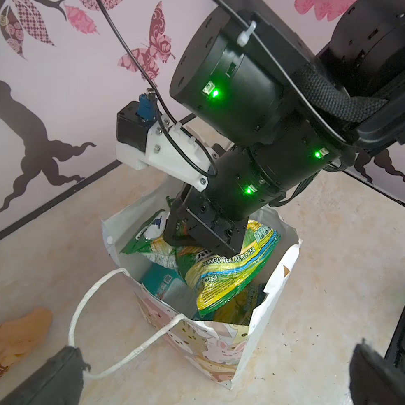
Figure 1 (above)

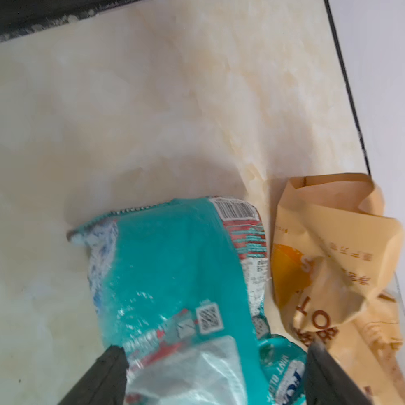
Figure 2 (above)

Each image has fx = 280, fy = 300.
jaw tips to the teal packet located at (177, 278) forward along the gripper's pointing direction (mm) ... 45
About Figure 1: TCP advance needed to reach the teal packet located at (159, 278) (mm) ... 296
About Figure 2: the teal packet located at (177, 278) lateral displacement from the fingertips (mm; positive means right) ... -16
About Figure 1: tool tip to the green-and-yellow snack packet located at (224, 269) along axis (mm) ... 155
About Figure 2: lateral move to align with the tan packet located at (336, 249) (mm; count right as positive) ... 78
